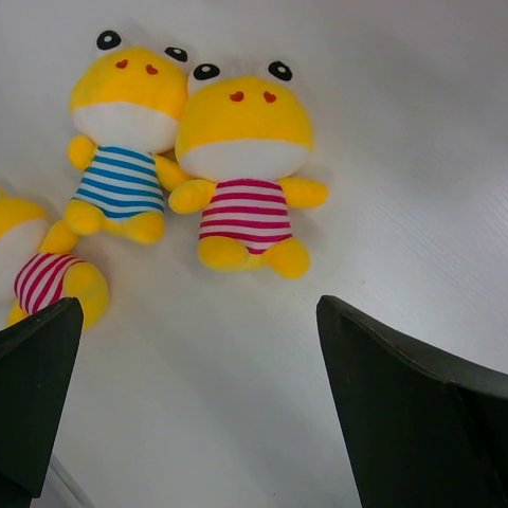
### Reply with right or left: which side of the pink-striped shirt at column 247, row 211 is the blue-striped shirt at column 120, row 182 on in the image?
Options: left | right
left

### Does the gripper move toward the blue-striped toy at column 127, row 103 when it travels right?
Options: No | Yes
No

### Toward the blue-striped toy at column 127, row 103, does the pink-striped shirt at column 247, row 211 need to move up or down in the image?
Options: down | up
up

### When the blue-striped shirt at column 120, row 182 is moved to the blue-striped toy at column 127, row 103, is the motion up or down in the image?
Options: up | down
up

